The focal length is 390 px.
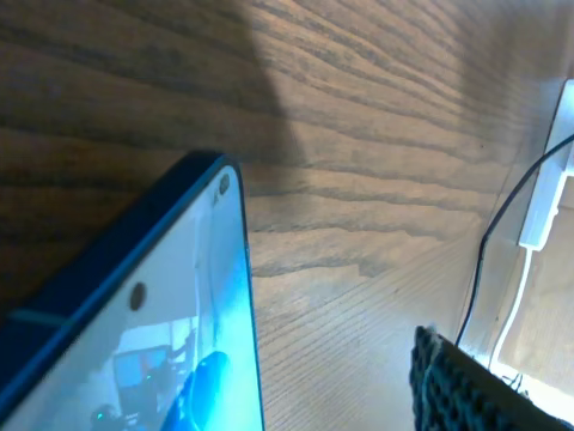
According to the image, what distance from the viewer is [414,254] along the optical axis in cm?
21.6

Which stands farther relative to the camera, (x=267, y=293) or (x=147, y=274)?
(x=267, y=293)

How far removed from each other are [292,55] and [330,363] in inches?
5.11

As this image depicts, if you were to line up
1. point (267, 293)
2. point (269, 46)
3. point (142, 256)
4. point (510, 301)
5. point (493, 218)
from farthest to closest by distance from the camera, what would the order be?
point (510, 301) → point (493, 218) → point (267, 293) → point (269, 46) → point (142, 256)

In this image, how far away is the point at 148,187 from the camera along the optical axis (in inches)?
3.25

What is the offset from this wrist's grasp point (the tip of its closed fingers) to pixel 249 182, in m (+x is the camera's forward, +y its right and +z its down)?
(0.010, -0.011, -0.043)

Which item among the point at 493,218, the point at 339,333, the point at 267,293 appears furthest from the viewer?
the point at 493,218

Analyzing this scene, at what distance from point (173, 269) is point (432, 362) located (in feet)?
0.190

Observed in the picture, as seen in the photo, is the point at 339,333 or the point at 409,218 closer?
the point at 339,333

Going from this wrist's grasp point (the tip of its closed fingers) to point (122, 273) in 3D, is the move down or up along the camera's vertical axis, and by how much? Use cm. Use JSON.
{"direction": "up", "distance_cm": 2.4}

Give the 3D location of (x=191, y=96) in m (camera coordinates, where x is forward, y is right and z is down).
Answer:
(0.085, -0.021, -0.026)

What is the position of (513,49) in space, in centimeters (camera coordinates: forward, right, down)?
(25.5, 15.1, -11.1)

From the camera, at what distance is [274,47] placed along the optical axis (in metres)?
0.099

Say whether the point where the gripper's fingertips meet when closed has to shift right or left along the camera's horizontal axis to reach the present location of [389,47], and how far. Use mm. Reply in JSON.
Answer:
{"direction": "right", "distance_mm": 36}

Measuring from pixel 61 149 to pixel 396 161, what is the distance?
5.23 inches

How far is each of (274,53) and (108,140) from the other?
48 mm

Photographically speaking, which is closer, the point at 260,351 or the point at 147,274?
the point at 147,274

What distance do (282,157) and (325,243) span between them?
43 mm

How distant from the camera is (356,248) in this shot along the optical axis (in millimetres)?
162

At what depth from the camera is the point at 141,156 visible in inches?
3.14

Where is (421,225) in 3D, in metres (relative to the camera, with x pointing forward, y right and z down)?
(0.212, 0.074, 0.006)

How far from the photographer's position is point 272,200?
0.373 ft

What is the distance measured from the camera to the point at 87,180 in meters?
0.073

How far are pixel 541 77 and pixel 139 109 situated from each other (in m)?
0.380

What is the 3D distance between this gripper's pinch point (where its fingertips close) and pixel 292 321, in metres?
0.045

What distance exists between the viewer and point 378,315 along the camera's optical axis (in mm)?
200

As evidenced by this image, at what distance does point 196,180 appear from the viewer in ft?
0.270
